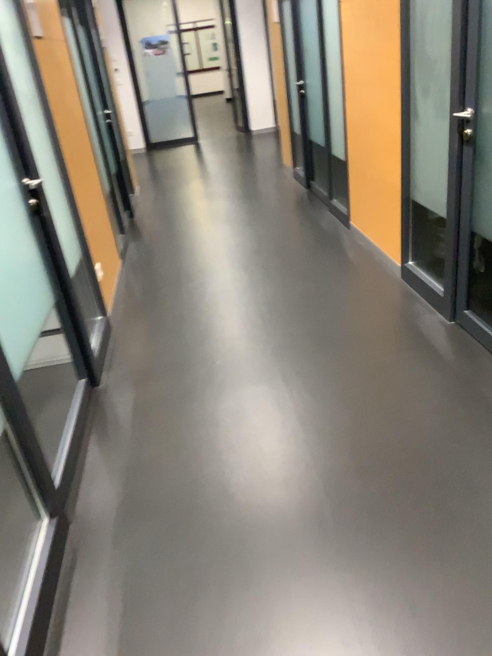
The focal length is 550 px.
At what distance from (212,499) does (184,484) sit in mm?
143

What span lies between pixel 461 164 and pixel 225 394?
1462mm

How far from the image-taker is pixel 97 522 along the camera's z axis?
6.20 ft

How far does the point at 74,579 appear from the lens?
5.52 ft

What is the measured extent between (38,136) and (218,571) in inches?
77.4

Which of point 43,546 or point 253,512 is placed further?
point 253,512

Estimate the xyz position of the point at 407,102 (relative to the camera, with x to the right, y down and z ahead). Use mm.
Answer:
(884, -1187, 2979)

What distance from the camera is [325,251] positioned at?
156 inches

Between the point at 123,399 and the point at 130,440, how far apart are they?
335 millimetres

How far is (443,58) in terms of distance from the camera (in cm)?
265

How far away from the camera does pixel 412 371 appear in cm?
245

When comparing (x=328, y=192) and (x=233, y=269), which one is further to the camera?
(x=328, y=192)

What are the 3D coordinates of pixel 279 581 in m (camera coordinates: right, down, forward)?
(0.10, 0.76, 1.59)

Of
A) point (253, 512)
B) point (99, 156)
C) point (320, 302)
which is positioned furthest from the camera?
point (99, 156)

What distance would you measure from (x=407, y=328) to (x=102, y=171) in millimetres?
2282

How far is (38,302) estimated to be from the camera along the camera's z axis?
201 cm

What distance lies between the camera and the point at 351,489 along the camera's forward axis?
6.14 ft

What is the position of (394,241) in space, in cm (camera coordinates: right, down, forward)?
(95, -51, 346)

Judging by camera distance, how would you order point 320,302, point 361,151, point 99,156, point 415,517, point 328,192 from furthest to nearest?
point 328,192 → point 99,156 → point 361,151 → point 320,302 → point 415,517

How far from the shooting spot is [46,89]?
8.87ft

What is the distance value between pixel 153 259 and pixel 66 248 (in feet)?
6.12

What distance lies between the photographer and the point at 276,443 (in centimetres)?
215

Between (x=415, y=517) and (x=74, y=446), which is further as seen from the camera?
(x=74, y=446)
